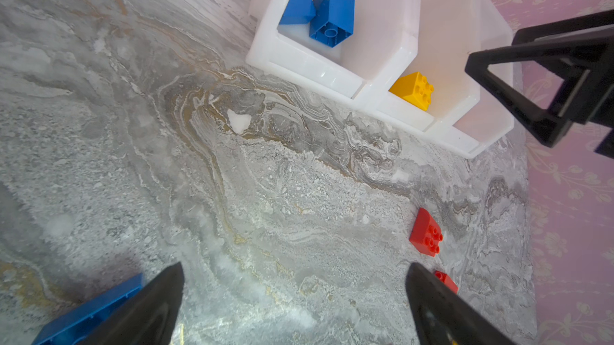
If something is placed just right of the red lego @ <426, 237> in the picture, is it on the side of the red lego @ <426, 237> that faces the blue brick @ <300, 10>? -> No
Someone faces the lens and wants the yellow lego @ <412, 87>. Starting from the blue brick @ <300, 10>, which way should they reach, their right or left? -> Left
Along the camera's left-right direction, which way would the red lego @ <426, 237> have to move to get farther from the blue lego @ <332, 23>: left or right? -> Right
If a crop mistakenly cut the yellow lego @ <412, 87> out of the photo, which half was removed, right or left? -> Right
